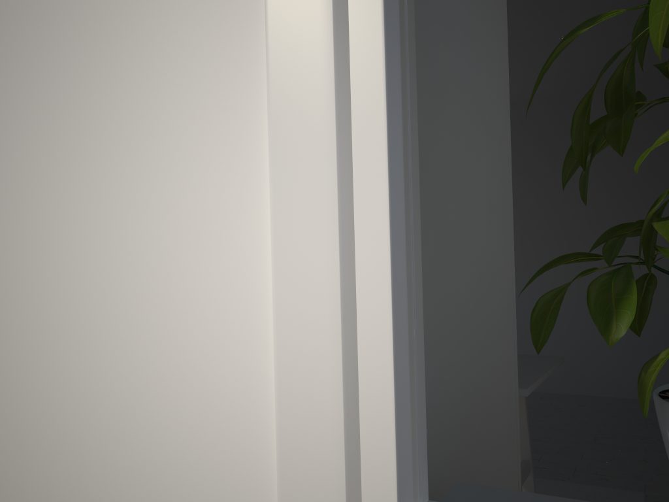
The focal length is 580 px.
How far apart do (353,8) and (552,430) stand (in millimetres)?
3980

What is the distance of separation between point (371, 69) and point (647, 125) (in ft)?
16.9

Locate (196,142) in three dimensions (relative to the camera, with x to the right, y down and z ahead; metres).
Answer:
(-0.08, -0.08, 0.34)

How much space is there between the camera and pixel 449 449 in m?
0.63

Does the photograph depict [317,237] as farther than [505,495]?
No

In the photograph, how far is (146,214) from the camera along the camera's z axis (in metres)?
0.36

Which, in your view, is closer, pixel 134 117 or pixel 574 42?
pixel 134 117

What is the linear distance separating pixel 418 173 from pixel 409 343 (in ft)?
0.28

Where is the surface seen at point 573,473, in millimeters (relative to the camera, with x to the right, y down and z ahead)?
(1235, 1031, 2987)

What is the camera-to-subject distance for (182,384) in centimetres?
34

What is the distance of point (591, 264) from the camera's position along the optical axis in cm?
485

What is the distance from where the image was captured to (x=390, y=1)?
272 millimetres

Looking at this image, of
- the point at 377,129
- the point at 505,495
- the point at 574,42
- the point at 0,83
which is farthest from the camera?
the point at 574,42

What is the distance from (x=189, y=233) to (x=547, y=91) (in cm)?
518

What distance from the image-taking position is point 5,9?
0.43 m

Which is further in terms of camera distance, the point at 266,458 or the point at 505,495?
the point at 505,495

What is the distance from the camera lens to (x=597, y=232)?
4826 mm

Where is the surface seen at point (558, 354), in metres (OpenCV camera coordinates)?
(1.92, 0.70, 4.98)

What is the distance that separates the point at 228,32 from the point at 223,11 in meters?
0.01

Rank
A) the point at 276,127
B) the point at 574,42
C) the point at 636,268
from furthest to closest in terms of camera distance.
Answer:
1. the point at 636,268
2. the point at 574,42
3. the point at 276,127

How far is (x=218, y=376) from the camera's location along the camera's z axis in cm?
33

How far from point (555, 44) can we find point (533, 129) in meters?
1.23

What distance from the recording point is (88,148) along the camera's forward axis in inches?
15.0
